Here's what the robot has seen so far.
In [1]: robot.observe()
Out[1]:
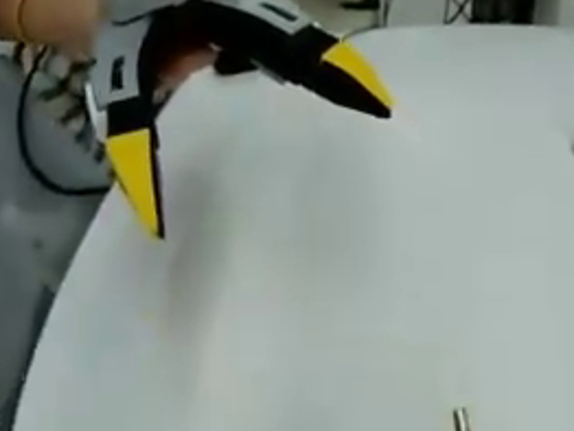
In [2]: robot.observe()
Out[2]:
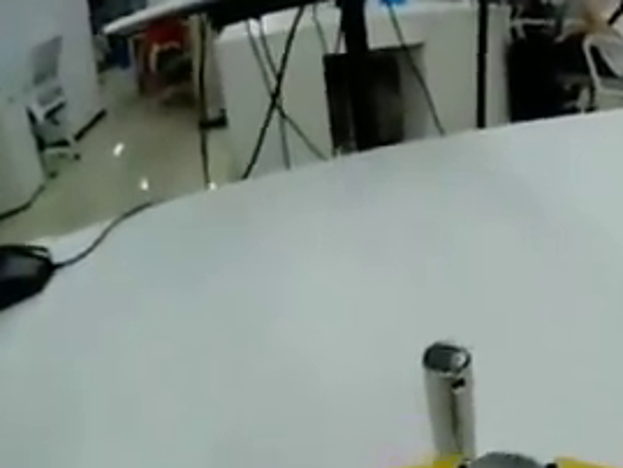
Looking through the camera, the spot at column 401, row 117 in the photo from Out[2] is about 1.962m away.
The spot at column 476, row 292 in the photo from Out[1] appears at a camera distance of 0.210m.
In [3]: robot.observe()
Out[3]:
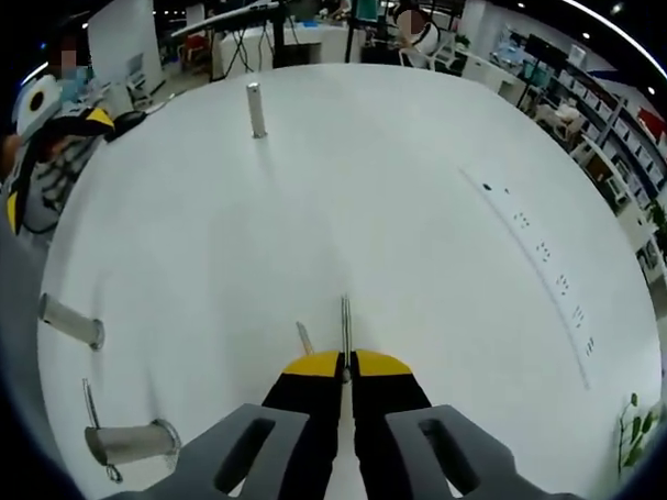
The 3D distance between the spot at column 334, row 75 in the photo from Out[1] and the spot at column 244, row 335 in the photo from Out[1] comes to 0.135m.
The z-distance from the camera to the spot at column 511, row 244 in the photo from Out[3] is 0.170m.
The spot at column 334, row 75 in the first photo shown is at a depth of 0.228m.
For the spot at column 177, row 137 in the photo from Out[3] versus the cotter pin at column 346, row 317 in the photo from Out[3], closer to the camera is the cotter pin at column 346, row 317 in the photo from Out[3].
